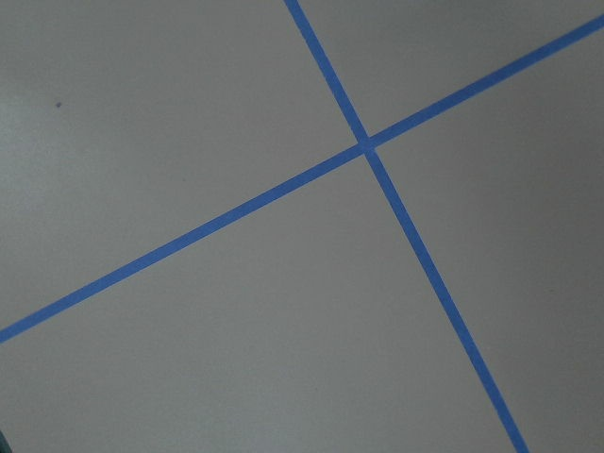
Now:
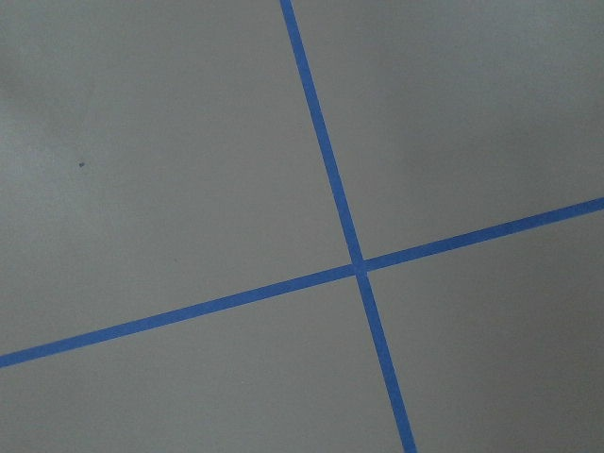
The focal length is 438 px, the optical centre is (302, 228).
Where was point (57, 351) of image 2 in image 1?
[92, 294]
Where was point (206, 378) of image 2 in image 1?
[243, 284]
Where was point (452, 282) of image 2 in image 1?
[458, 139]
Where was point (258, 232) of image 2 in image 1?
[258, 134]
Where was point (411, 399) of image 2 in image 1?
[439, 257]
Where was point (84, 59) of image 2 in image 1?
out of view
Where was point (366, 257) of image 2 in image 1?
[371, 133]
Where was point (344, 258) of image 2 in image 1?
[350, 139]
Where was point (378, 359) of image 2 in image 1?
[402, 227]
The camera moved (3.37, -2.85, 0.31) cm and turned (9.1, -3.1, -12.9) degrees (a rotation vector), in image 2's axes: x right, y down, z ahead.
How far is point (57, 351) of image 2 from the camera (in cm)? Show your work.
Same point in image 1: (92, 294)
Lens distortion: small
Without the rotation = (92, 294) rotated by (-9.1, 3.1, 12.9) degrees = (98, 317)
Shift in x = 98 − 57 = 41 px
Pixels from centre = 98 − 302 = -204 px
Depth = (focal length × move right − pixels from centre × move ahead) ÷ shift = (438 × 3.37 − (-204) × 0.31) ÷ 41 = (1476.06 − (-63.24)) ÷ 41 = 1539.3 ÷ 41 = 37.5 cm
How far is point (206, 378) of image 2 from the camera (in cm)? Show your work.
Same point in image 1: (243, 284)
Lens distortion: small
Without the rotation = (243, 284) rotated by (-9.1, 3.1, 12.9) degrees = (246, 343)
Shift in x = 246 − 206 = 40 px
Pixels from centre = 246 − 302 = -56 px
Depth = (focal length × move right − pixels from centre × move ahead) ÷ shift = (438 × 3.37 − (-56) × 0.31) ÷ 40 = (1476.06 − (-17.36)) ÷ 40 = 1493.42 ÷ 40 = 37.3 cm
